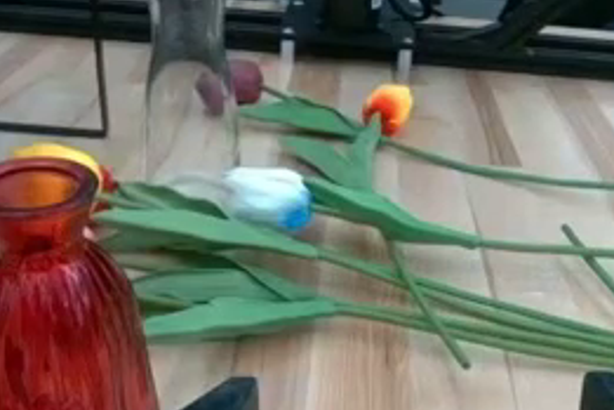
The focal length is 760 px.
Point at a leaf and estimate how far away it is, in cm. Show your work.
Position in the image: (365, 208)
Endpoints: (305, 182), (450, 245)
Apparent size = √((450 − 305)² + (245 − 182)²) = 158 px
Real size ≈ 8.4 cm
Depth = focal length × real size / apparent size = 760 × 8.4 / 158 = 40.4 cm
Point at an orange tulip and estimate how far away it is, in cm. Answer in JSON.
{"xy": [391, 100], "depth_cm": 54.4}
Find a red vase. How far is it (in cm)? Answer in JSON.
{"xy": [57, 382], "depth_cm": 23.3}
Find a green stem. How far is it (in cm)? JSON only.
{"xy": [601, 272], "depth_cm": 40.7}
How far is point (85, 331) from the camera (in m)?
0.23
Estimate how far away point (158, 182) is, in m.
0.45
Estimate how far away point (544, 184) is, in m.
0.51
